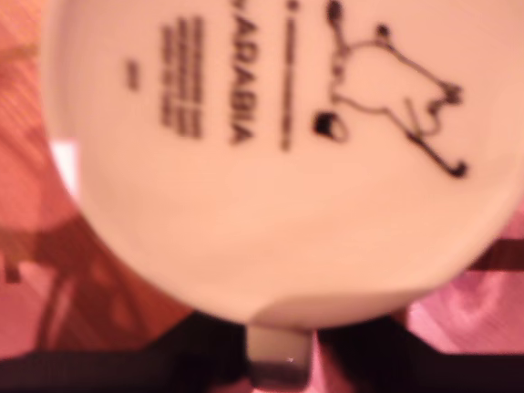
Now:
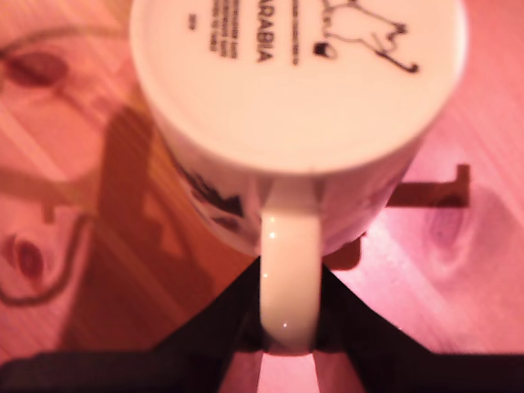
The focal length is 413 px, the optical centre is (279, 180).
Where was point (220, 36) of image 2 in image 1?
moved
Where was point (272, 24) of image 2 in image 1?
moved
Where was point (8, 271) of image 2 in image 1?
out of view
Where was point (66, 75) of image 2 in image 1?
out of view
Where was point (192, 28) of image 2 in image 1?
moved
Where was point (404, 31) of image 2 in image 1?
moved
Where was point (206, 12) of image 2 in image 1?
moved
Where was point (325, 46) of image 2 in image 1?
moved
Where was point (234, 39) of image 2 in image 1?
moved
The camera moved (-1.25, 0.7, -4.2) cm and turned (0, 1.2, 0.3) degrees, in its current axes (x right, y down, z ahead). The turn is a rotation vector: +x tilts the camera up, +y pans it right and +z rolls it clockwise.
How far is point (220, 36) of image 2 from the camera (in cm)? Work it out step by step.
In image 1: it moved, so can't triangulate
Depth ≈ 7.6 cm
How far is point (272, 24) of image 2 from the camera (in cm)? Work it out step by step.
In image 1: it moved, so can't triangulate
Depth ≈ 7.7 cm
